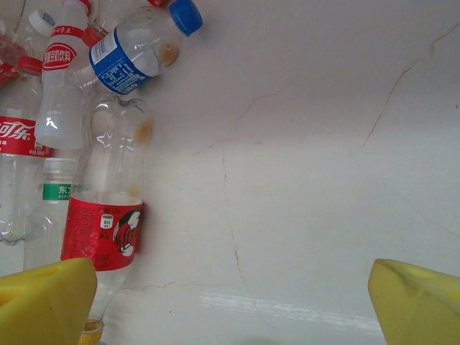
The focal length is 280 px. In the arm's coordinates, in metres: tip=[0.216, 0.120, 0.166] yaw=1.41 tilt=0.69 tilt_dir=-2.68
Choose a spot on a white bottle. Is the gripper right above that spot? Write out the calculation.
White bottle: at (45, 223)
Spot straight below the gripper: (312, 227)
Offset right in the picture ≈ -0.273 m
Offset up in the picture ≈ -0.006 m
Picture right, in the arm's axes = (cos(yaw), sin(yaw)) = (cos(1.41), sin(1.41)) = (0.160, 0.987)
Picture up, in the arm's axes = (-sin(yaw), cos(yaw)) = (-0.987, 0.160)
Move = offset right × picture right + offset up × picture up = -0.273 × (0.160, 0.987) + (-0.006) × (-0.987, 0.160) = (-0.038, -0.270) m
Target = tip + move = (0.216, 0.120) + (-0.038, -0.270) = (0.178, -0.150) m
Distance to move = √((-0.038)² + (-0.270)²) = 0.273 m
Lined up (within 0.02 m)? 0.273 ≥ 0.02, so no
